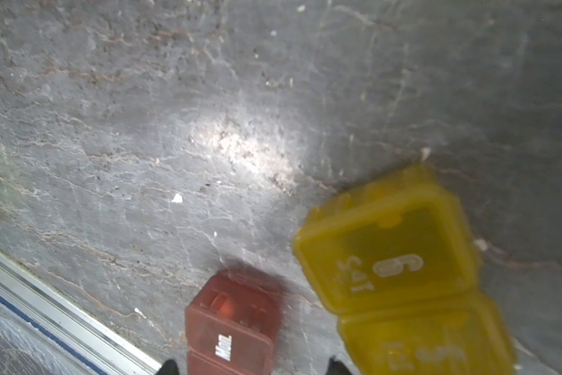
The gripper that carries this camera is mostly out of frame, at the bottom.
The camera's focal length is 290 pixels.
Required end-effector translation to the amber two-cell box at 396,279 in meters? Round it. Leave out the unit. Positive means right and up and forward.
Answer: (0.04, 0.04, 0.00)
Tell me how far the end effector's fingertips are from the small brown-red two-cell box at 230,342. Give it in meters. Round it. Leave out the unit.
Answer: 0.03
